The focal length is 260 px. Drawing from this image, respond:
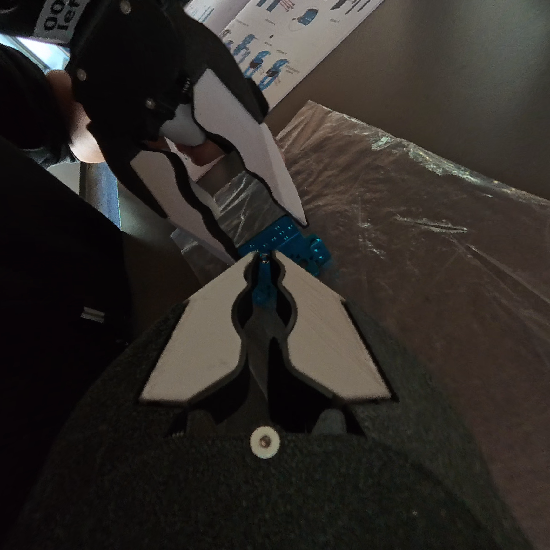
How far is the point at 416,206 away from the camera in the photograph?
0.155 m

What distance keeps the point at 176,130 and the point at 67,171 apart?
3028 millimetres

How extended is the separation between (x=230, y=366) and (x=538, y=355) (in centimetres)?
12.9

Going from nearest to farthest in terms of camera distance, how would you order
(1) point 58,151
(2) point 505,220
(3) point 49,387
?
(2) point 505,220
(3) point 49,387
(1) point 58,151

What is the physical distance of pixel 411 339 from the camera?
0.132 metres

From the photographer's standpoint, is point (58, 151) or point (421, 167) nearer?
point (421, 167)

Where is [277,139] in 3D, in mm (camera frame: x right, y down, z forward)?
(2, -123, 234)

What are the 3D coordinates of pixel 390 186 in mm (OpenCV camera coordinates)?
(74, -57, 168)

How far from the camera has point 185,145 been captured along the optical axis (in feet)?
0.640

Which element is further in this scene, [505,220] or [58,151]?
[58,151]

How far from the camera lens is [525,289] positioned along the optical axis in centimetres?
12.0

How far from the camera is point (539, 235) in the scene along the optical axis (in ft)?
0.410

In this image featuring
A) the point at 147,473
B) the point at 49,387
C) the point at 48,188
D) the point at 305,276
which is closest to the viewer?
the point at 147,473

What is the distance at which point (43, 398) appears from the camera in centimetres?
15.0

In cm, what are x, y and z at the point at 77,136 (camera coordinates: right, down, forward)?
(-21.8, -15.2, 27.7)

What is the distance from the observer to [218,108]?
0.475 ft

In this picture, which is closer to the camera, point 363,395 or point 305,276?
point 363,395

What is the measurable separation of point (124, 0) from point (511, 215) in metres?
0.226

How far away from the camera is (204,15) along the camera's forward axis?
1.249 feet

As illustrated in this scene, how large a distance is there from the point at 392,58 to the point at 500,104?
0.312ft

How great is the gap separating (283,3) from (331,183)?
28.4 cm

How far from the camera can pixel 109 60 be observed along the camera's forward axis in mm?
141

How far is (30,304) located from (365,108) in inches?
11.07
